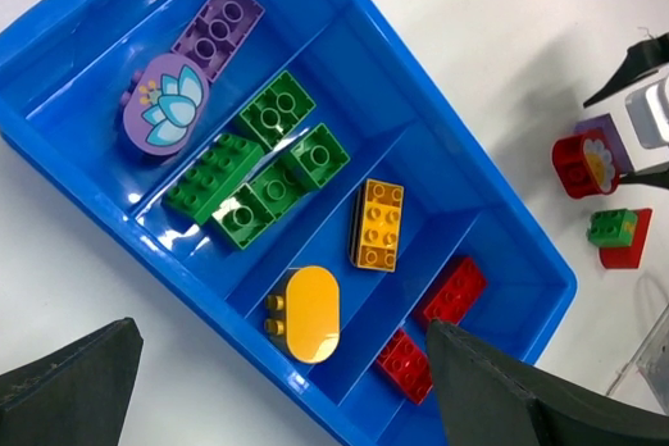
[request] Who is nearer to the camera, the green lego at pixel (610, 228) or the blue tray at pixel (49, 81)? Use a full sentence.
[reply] Between the blue tray at pixel (49, 81) and the green lego at pixel (610, 228), the nearer to the camera turns out to be the blue tray.
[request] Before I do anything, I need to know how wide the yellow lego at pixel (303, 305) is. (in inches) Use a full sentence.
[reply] The true width of the yellow lego at pixel (303, 305) is 1.8 in.
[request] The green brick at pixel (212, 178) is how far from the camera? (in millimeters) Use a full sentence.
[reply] The depth of the green brick at pixel (212, 178) is 305 mm.
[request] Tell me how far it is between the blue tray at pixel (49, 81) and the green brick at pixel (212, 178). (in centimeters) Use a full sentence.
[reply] The segment joining the blue tray at pixel (49, 81) and the green brick at pixel (212, 178) has a length of 10.3 cm.
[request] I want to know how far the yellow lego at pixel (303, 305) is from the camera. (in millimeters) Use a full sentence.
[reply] The estimated depth of the yellow lego at pixel (303, 305) from the camera is 324 mm.
